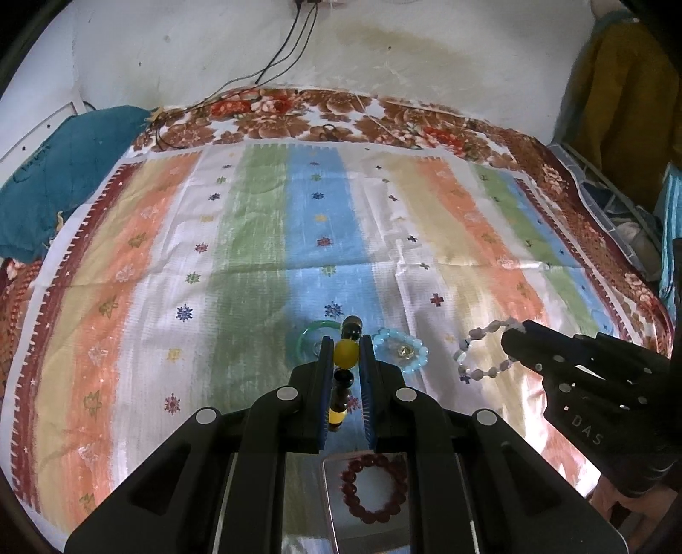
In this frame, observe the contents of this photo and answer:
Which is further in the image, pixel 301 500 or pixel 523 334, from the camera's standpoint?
pixel 301 500

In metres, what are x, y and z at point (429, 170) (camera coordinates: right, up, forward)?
(0.209, 0.277, 0.588)

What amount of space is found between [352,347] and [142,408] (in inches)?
9.98

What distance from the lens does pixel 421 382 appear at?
26.9cm

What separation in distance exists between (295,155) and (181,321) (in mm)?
429

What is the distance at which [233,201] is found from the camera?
0.409m

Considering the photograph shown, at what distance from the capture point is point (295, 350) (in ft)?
0.910

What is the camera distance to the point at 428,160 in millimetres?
620

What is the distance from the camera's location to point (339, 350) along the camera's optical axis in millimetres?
113

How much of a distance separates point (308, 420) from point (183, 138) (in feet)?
2.573

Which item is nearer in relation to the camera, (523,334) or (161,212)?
(523,334)

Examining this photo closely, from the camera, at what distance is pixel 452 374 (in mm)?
275

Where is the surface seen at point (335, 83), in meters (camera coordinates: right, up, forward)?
(-0.033, 0.654, 0.687)

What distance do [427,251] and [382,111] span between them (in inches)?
22.72

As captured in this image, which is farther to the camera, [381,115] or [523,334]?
[381,115]

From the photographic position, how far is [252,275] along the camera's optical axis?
1.078 ft

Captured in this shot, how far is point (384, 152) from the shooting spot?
0.603 meters

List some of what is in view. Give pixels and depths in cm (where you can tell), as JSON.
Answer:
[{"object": "dark red bead bracelet", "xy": [375, 489]}, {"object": "yellow-and-dark bead bracelet", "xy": [346, 353]}, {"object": "teal cloth", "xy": [64, 170]}, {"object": "shiny tray", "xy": [333, 502], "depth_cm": 17.7}, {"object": "light blue bead bracelet", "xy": [403, 350]}, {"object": "striped cloth", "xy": [255, 238], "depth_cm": 36.8}]
